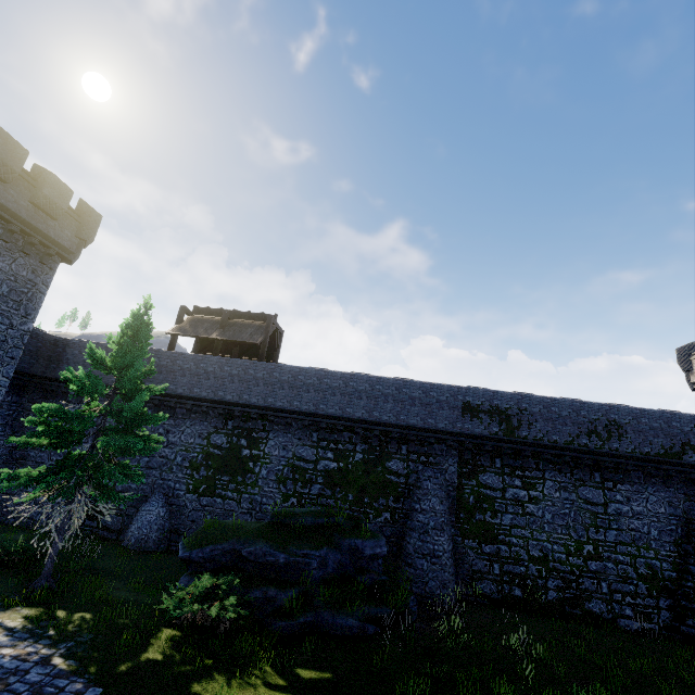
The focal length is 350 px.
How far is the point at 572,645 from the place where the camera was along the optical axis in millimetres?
13203

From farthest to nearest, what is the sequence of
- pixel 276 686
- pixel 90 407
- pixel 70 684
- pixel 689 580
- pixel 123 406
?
pixel 689 580
pixel 90 407
pixel 123 406
pixel 276 686
pixel 70 684

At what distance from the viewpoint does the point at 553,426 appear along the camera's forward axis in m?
18.5

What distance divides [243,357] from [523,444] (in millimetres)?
18713

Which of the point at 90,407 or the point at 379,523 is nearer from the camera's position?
the point at 90,407

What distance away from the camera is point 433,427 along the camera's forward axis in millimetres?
18828

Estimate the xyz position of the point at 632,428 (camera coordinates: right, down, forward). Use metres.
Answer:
(14.89, 4.23, 18.16)

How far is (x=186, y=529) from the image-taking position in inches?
732

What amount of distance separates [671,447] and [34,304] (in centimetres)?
3346

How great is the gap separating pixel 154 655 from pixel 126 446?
609cm

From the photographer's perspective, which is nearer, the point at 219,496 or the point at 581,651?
the point at 581,651

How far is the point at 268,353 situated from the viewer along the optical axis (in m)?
24.8

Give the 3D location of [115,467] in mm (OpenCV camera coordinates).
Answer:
(-8038, 4160, 12047)

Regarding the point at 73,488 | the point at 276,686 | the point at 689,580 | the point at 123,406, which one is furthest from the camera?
the point at 689,580

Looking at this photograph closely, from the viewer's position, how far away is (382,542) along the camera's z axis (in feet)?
48.0

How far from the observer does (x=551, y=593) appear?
1670 cm

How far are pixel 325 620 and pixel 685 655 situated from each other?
14695 mm

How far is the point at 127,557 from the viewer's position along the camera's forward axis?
628 inches

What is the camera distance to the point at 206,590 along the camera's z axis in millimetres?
11023

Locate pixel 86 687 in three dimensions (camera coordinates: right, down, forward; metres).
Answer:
(-5.70, 7.43, 7.59)

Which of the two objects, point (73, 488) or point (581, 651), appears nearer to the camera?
point (73, 488)

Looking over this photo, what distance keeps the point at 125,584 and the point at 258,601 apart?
5.68m

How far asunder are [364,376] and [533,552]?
39.9 ft
